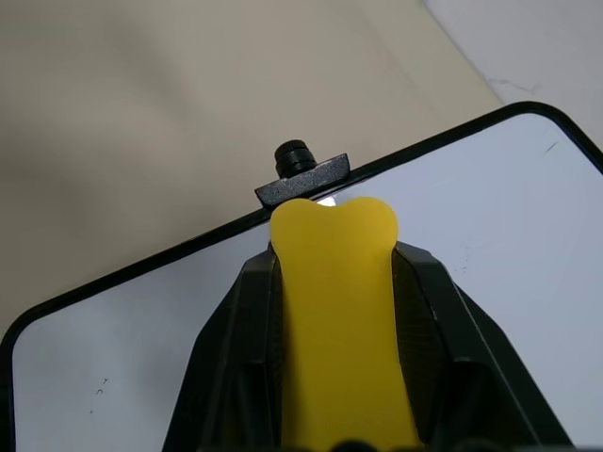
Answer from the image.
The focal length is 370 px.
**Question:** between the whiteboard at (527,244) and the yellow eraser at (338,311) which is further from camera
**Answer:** the whiteboard

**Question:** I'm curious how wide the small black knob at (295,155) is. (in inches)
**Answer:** about 0.5 in

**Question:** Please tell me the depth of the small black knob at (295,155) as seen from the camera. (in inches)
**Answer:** about 4.7 in

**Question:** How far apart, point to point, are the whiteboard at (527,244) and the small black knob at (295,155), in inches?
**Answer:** about 3.0 in

